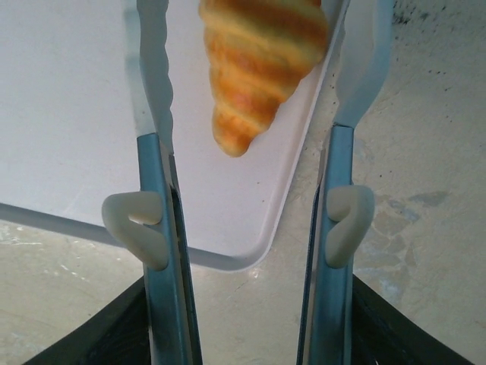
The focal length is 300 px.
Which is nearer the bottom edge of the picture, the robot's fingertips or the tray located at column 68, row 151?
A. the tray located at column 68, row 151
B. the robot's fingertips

B

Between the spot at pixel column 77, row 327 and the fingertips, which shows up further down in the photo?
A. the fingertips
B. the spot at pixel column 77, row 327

B

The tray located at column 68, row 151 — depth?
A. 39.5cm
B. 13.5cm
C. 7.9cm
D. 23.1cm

D

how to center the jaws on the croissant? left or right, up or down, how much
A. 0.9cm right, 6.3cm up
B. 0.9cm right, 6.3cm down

A

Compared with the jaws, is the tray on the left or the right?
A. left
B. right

A

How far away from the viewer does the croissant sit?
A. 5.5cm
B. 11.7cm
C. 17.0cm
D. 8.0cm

C

